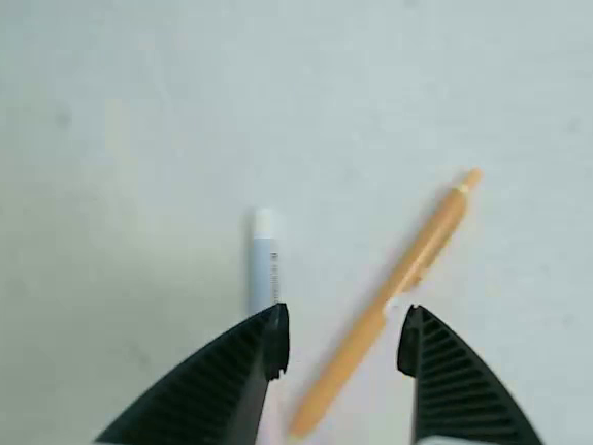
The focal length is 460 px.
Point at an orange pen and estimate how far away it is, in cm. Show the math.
Location: (406, 273)
Opposite edges: (289, 437), (479, 170)
Size in the image = √((479 − 289)² + (437 − 170)²) = 328 px
Real size ≈ 14.6 cm
Depth = focal length × real size ÷ size in the image = 460 × 14.6 ÷ 328 = 20.5 cm
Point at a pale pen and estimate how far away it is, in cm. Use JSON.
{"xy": [264, 259], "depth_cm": 21.0}
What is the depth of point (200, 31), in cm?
22.1
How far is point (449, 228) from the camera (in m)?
0.205
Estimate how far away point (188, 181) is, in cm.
21.6
